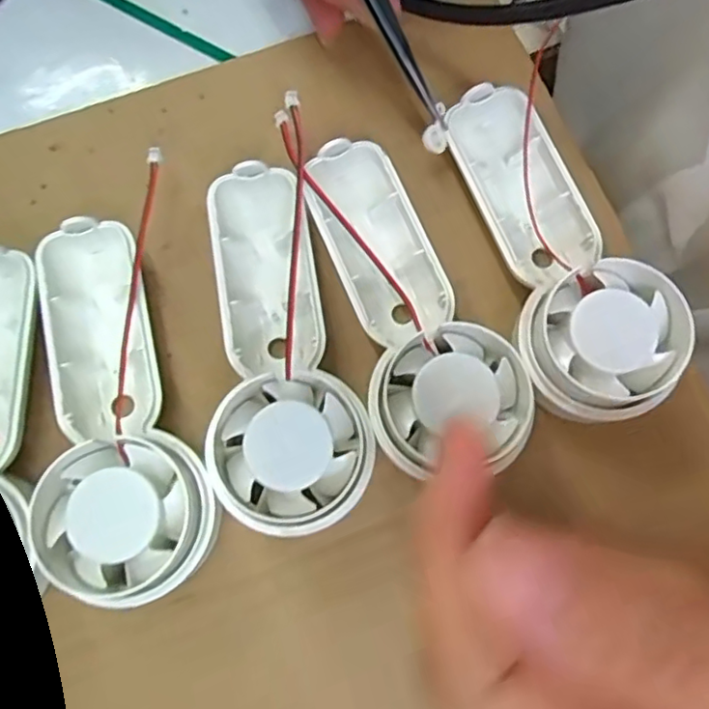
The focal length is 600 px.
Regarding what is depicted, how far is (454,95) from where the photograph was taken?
22.1cm

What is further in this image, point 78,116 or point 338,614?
point 78,116

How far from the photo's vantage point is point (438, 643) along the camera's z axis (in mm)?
98

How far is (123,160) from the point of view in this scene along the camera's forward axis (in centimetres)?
21.0

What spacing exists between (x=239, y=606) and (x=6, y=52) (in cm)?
21.3

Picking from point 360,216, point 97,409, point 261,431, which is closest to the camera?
point 261,431

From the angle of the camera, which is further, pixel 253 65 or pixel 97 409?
pixel 253 65

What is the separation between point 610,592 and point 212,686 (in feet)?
0.409

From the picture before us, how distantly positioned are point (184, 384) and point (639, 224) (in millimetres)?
168

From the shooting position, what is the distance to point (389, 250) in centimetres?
20.2

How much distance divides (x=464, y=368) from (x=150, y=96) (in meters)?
0.147

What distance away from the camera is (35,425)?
0.612 feet

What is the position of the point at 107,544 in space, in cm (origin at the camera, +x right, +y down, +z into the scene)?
(-6.4, 4.9, 15.6)

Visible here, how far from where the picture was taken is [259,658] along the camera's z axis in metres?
0.175

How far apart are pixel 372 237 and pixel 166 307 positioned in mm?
73

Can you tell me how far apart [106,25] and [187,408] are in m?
0.149

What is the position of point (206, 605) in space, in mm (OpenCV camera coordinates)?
(-43, 73, 176)

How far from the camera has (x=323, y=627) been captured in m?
0.178

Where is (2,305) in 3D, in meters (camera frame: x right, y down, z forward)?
(-0.112, -0.016, 0.192)

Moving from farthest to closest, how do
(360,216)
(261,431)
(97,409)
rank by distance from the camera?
(360,216)
(97,409)
(261,431)

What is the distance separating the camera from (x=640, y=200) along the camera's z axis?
212mm

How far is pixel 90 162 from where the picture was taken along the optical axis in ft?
0.691

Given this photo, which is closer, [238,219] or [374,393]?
[374,393]
